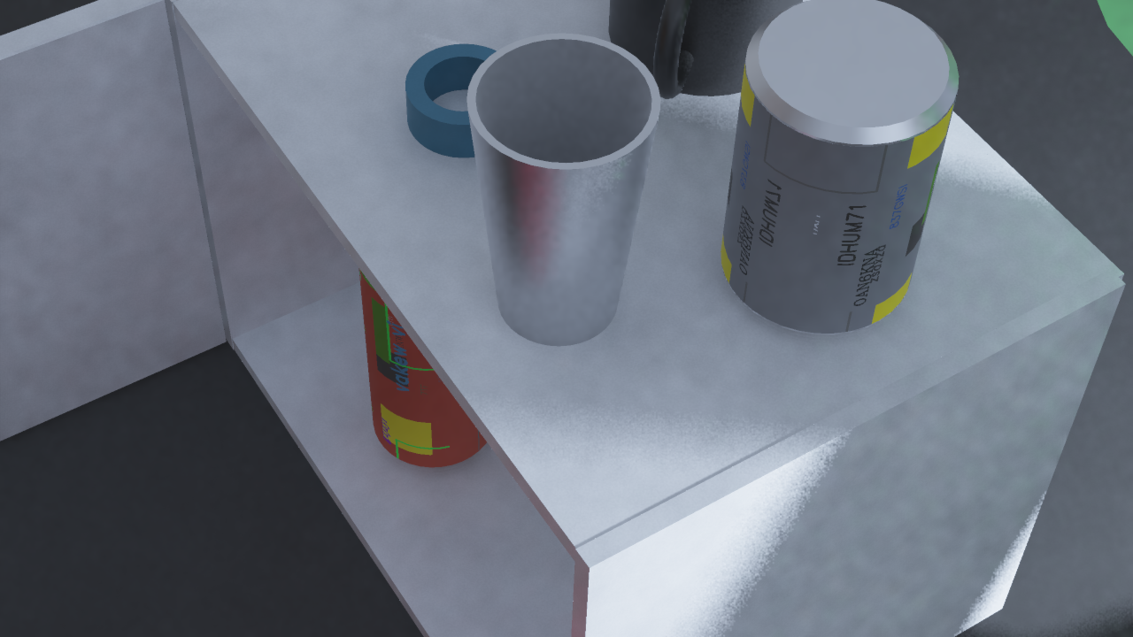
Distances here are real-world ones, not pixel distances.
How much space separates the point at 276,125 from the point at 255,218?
0.584 feet

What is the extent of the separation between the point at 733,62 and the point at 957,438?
179 mm

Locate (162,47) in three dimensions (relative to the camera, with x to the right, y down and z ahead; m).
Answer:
(-0.180, -0.121, 0.865)

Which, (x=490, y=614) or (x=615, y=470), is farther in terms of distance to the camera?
(x=490, y=614)

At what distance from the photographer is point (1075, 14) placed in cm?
121.6

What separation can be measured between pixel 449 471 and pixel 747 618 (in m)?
0.243

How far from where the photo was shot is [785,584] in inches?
30.38

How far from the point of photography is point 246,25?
0.836 metres

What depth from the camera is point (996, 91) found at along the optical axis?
3.841 feet

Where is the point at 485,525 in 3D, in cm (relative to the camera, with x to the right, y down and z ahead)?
(-4.0, 10.2, 95.5)

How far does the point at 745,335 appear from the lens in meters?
0.733

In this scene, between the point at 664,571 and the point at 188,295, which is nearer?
the point at 664,571

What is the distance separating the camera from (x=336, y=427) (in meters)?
0.990

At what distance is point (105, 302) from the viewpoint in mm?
959

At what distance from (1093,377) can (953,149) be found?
0.284m

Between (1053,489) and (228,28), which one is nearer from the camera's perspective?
(228,28)

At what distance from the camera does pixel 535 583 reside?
3.066 ft
